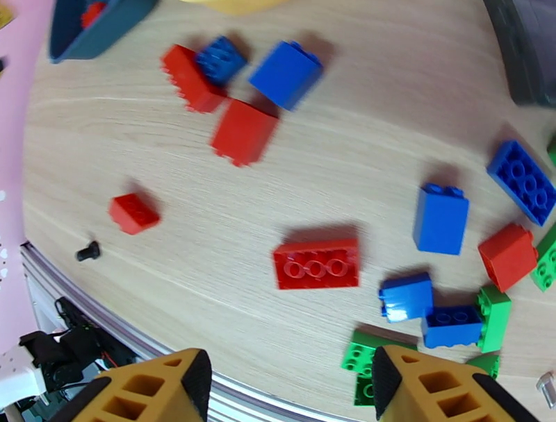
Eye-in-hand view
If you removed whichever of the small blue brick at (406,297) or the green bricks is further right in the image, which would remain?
the small blue brick
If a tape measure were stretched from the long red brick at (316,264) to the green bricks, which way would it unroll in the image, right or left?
right
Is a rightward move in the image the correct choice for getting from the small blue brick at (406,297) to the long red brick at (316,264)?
no
